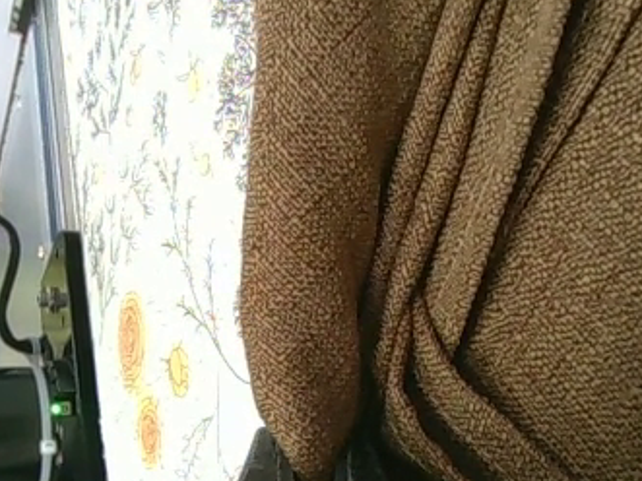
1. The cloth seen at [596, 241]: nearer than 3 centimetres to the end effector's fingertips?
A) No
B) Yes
A
